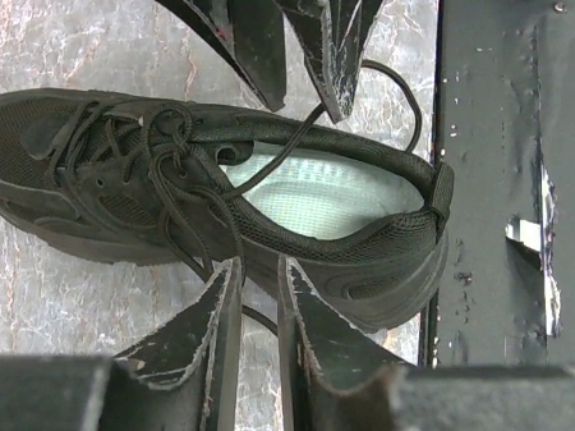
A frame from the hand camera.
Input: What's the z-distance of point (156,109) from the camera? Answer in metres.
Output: About 0.224m from the camera.
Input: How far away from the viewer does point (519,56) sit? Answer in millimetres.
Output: About 341mm from the camera.
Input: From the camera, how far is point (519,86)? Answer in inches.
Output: Looks like 13.2in.
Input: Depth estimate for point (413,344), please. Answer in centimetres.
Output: It's roughly 28.7cm from the lens.
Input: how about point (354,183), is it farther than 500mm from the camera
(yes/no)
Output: no
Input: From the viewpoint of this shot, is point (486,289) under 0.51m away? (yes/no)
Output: yes
